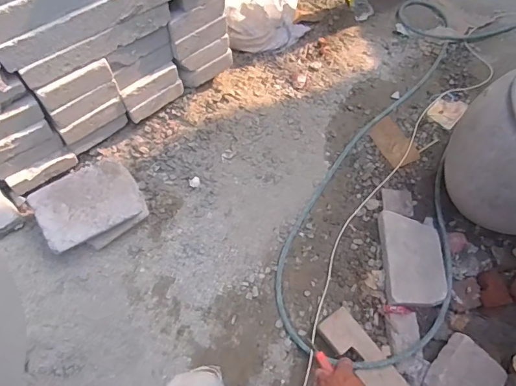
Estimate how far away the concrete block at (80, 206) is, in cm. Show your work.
Edge pixels: (42, 233), (138, 184)
Physical size ≈ 32.4 cm
Size in pixels = √((138 - 42)² + (233 - 184)²) = 108 px
Focal length ≈ 410 px
Depth = focal length × physical size / size in pixels = 410 × 32.4 / 108 = 123.0 cm
